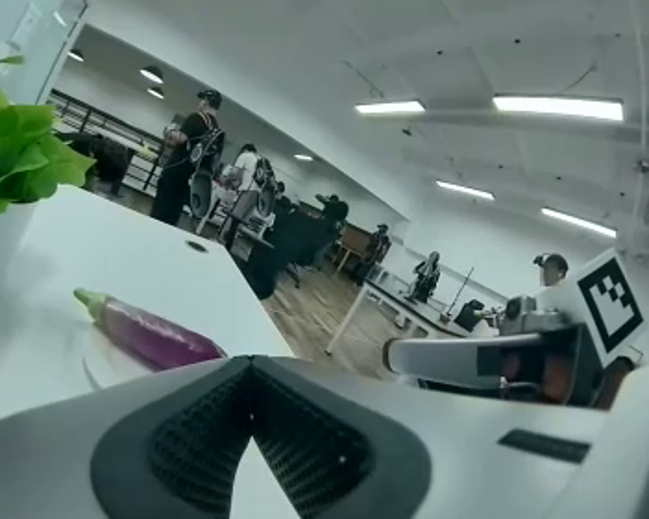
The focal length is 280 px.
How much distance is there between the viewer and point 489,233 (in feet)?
18.76

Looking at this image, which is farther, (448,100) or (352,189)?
(352,189)

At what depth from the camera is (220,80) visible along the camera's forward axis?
356.1cm

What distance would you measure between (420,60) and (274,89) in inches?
90.59

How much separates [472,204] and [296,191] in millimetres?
3767

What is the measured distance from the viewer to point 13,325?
153mm

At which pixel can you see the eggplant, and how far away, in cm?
(152,335), 23.5 cm

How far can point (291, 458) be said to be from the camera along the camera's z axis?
0.09 metres

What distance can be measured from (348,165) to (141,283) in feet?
17.26

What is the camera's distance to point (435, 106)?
4033 millimetres

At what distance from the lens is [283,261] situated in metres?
1.94

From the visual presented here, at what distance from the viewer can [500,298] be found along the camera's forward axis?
5420 mm

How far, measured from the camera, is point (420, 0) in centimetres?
244.7

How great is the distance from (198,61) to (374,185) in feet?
13.11

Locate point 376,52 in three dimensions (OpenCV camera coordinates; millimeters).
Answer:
(875, -2816, 3372)

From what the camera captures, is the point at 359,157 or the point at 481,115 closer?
the point at 481,115

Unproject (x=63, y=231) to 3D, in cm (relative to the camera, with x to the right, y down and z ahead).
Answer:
(-41.7, -3.4, 32.6)

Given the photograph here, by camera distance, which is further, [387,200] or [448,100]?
[387,200]
